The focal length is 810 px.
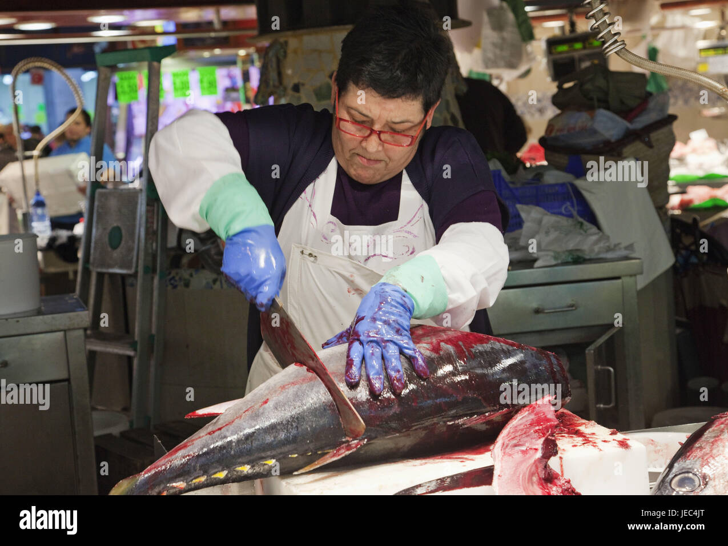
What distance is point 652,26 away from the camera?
25.9 feet

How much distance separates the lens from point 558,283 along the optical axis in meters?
3.47

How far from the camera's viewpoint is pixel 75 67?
953 cm

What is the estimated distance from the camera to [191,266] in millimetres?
4010

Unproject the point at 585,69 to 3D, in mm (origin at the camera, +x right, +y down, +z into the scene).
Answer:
(1237, -1133, 4519)

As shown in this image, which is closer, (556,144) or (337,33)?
(337,33)

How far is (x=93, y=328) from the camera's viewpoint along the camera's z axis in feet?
13.5

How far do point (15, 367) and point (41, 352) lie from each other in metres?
0.10

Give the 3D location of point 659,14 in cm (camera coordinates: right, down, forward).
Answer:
(267, -233, 731)

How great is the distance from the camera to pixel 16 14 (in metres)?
5.40

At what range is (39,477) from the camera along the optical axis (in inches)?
114

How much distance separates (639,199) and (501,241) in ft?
7.41

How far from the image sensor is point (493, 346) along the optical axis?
5.71 feet

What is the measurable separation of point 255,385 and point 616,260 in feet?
6.62

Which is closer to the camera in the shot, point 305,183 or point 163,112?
point 305,183

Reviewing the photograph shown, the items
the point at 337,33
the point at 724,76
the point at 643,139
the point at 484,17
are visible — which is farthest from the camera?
the point at 724,76

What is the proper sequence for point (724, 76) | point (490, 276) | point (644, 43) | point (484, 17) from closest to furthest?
point (490, 276) → point (484, 17) → point (644, 43) → point (724, 76)

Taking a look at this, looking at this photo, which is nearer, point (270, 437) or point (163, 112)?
point (270, 437)

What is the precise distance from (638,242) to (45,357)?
2.67 m

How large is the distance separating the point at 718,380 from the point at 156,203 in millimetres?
3075

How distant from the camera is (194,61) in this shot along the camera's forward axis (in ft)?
26.9

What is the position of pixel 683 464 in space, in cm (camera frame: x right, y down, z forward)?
(55, 33, 140)

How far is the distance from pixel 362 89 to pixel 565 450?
0.87m
